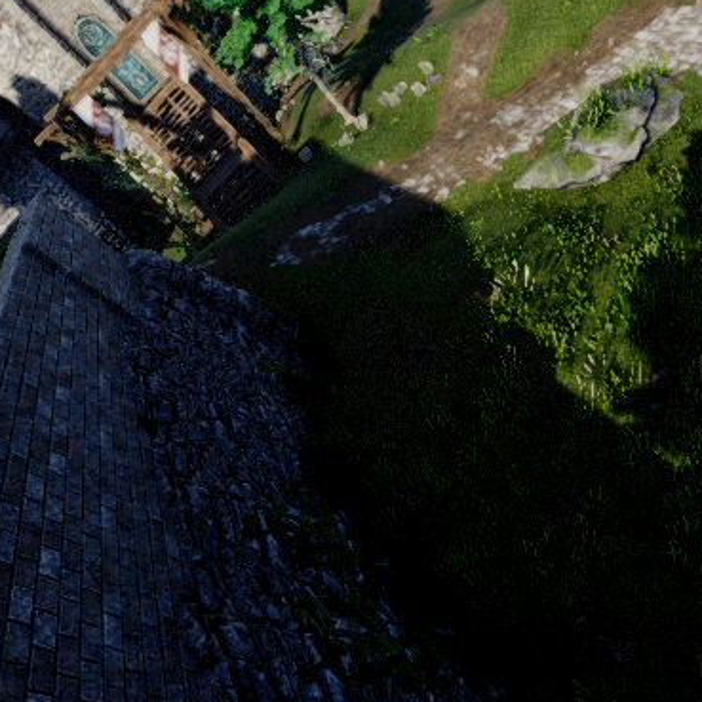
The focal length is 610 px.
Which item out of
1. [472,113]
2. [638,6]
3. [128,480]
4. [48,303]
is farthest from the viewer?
[472,113]

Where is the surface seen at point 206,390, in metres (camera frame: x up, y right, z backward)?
(-0.77, -2.41, -11.13)

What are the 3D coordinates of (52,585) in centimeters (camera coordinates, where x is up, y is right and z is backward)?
(-195, -240, -524)

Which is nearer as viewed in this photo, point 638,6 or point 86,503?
point 86,503

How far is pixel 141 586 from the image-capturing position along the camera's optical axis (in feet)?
19.6

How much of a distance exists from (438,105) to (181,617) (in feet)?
69.8

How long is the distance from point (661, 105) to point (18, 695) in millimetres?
16758

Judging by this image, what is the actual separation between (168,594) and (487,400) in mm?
6652

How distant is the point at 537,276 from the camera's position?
13155mm

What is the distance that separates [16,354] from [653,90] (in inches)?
570

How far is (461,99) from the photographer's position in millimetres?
22427

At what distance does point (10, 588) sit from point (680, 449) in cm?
843

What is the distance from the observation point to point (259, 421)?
11.2 metres

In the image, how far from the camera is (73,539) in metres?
5.89

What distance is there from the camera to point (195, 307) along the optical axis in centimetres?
1481

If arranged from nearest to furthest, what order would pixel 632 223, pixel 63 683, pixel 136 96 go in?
pixel 63 683
pixel 632 223
pixel 136 96

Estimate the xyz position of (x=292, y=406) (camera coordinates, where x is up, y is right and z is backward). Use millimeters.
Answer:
(-1212, -1132, -12898)

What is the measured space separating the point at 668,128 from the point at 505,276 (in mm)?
5775

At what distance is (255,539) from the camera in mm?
7947

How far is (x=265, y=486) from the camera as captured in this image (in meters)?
9.36

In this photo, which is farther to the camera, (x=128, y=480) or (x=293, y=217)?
(x=293, y=217)

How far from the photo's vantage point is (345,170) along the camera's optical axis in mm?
23464

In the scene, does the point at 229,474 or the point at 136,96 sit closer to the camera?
the point at 229,474
